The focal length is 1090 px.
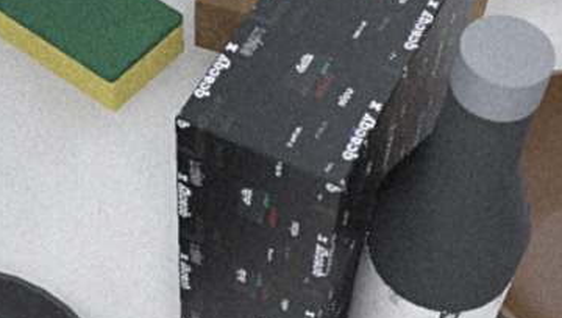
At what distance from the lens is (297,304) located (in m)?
0.411

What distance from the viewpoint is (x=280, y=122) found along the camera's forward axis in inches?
13.97

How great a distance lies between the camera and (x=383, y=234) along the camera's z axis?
0.404 meters

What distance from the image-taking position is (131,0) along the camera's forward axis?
2.012ft

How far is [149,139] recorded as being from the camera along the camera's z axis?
1.956ft

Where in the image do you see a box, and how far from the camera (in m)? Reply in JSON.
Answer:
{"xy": [319, 125], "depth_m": 0.355}

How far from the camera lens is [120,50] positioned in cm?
59.1
